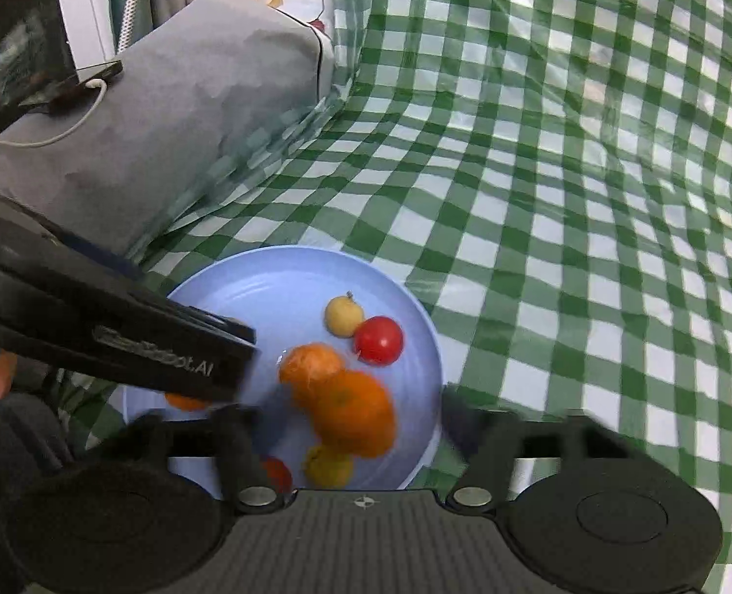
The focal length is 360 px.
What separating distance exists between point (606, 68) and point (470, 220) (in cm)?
34.4

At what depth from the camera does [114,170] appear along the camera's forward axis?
229mm

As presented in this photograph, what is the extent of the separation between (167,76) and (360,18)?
0.898 ft

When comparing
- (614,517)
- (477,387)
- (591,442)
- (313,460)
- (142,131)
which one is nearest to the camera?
(614,517)

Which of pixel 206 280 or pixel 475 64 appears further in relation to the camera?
pixel 475 64

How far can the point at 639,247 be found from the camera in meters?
0.300

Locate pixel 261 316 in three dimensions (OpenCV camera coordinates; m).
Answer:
(-0.072, 0.013, 0.246)

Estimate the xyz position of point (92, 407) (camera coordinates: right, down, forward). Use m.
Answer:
(-0.201, 0.080, 0.203)

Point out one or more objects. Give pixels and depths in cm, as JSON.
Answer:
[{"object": "grey cushioned block", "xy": [174, 100], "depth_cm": 26.1}, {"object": "checked cloth", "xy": [589, 222], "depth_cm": 32.2}, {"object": "tomato", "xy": [379, 340], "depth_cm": 21.7}, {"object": "yellow fruit", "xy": [343, 315], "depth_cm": 23.3}]

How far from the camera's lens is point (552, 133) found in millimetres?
399

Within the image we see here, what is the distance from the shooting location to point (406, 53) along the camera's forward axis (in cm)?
43.7

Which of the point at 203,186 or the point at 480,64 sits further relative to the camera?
the point at 480,64

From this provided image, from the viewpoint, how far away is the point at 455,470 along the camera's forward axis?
0.186 meters

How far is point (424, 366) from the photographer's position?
212mm

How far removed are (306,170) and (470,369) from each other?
0.265 m

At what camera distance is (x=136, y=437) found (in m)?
0.072

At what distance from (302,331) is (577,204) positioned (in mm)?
315

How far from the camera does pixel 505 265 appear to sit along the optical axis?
291 mm
